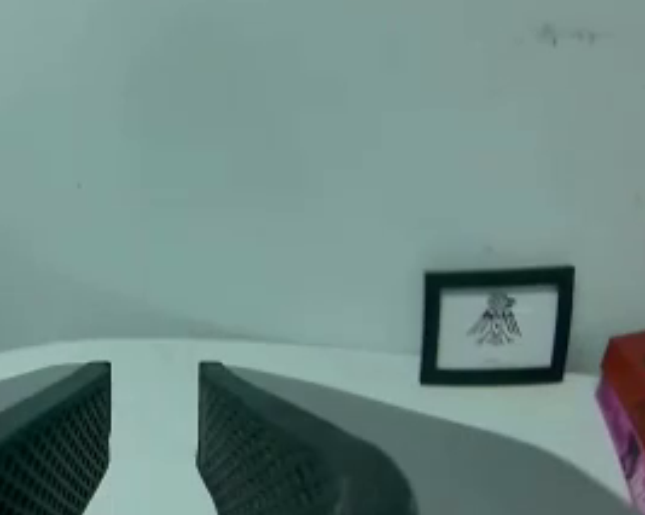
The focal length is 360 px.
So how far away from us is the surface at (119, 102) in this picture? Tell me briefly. The surface at (119, 102) has a depth from the camera of 36.6 cm.
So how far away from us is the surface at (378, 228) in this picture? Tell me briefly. The surface at (378, 228) has a depth from the camera of 39.7 cm.
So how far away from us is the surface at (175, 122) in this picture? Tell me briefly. The surface at (175, 122) has a depth from the camera of 37.2 cm.
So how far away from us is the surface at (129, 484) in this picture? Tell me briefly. The surface at (129, 484) has a depth from the camera of 28.2 cm.
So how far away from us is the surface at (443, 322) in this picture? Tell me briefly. The surface at (443, 322) has a depth from the camera of 40.2 cm.
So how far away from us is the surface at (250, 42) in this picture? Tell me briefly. The surface at (250, 42) has a depth from the camera of 32.6 cm.
